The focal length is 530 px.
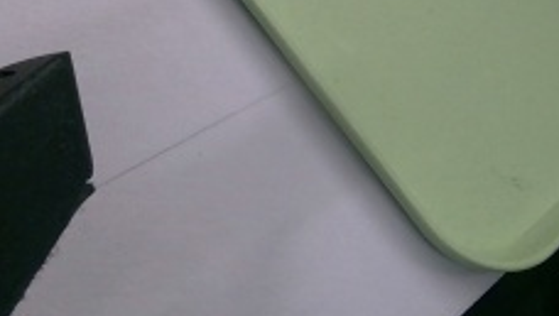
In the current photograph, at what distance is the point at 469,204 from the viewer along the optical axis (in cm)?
20.4

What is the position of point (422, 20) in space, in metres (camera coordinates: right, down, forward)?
(0.066, -0.063, 0.236)

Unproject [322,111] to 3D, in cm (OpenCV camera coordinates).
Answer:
(1.7, -1.9, 21.2)

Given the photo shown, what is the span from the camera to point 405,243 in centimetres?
19.6

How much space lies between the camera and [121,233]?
0.584 ft

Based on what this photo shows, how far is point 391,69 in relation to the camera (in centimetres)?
22.2

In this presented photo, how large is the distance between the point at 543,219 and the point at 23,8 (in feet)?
0.712

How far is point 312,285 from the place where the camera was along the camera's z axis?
0.601 feet

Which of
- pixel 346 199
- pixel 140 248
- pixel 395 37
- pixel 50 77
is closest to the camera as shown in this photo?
pixel 50 77

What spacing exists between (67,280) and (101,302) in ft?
0.041

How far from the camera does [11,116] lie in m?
0.072

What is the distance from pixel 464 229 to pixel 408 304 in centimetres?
3.7

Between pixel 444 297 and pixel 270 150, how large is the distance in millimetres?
82

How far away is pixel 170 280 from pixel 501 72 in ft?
0.547

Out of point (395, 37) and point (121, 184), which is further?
point (395, 37)

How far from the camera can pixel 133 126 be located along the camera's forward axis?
19.4cm

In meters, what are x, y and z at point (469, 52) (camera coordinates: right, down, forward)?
(0.087, -0.048, 0.234)

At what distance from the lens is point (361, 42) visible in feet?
0.736

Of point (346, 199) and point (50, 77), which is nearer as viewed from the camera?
point (50, 77)

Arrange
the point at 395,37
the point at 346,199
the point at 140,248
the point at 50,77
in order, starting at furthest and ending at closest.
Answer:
the point at 395,37 > the point at 346,199 > the point at 140,248 > the point at 50,77

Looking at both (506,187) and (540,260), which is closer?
(540,260)

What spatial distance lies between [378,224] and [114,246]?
9.2cm

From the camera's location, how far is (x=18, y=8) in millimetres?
203
